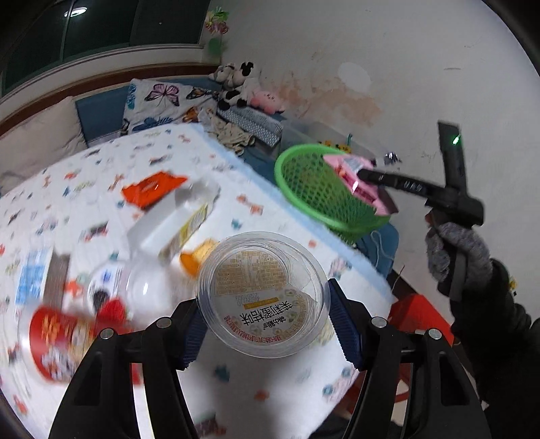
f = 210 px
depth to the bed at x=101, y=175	301 millimetres.
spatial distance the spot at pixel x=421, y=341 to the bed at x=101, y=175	489 millimetres.
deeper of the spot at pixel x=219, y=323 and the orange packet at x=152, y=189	The orange packet at x=152, y=189.
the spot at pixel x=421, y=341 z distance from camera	61 millimetres.
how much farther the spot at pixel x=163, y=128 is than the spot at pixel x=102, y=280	314 millimetres.
